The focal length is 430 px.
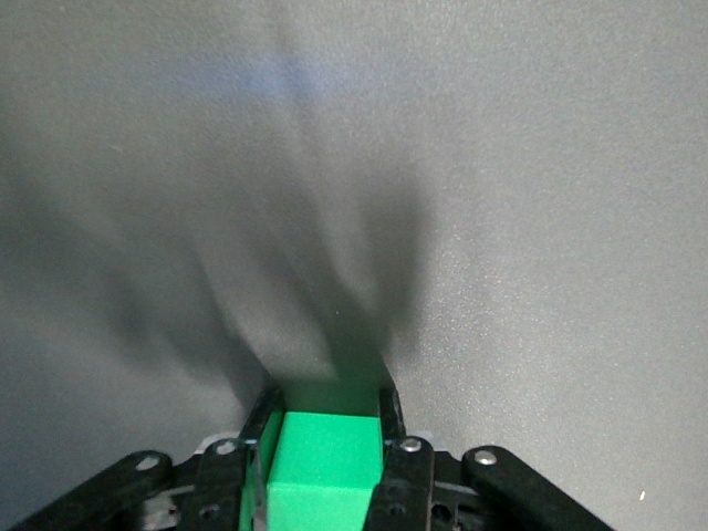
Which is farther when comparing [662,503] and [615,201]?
[662,503]

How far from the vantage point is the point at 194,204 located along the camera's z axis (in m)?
0.129

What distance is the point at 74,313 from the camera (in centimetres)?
14.2

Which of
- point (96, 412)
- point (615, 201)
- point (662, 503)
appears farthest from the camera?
point (662, 503)

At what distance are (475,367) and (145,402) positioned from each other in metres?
0.120

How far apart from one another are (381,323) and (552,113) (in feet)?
0.272

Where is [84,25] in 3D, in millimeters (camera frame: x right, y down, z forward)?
(-71, -64, 111)

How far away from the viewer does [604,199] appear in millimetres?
132

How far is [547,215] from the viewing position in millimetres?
133

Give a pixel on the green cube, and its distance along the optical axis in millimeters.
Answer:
(319,465), 133 millimeters

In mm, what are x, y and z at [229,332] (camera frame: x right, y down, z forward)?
(-44, 21, 146)

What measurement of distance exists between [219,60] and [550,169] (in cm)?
10.0

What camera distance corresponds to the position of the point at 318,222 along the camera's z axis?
13.2 cm

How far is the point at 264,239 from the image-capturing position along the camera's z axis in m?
0.134

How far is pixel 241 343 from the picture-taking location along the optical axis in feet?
0.484

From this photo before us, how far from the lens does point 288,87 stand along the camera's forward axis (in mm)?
118

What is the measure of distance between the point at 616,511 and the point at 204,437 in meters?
0.176

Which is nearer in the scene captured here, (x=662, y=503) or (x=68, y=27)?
(x=68, y=27)
